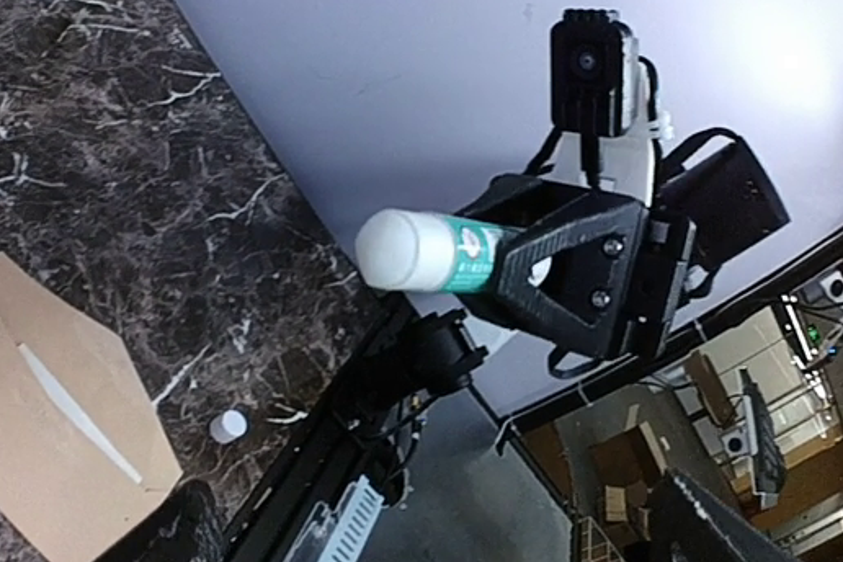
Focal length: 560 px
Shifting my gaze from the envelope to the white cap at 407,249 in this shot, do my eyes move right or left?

right

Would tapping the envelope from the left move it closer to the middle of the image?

yes

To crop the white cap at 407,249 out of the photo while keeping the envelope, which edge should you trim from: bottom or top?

top

